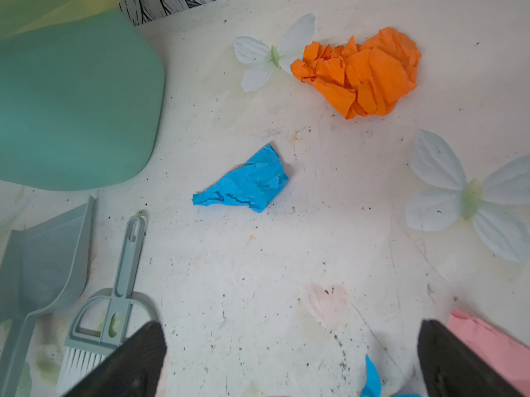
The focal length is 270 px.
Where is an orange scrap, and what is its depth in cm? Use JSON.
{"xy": [364, 76], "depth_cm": 25.8}
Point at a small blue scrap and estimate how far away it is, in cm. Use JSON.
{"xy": [249, 186], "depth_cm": 26.6}
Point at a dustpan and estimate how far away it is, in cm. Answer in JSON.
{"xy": [43, 267], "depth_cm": 32.2}
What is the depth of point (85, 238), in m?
0.303
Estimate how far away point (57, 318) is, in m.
0.296
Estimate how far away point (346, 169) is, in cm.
24.7
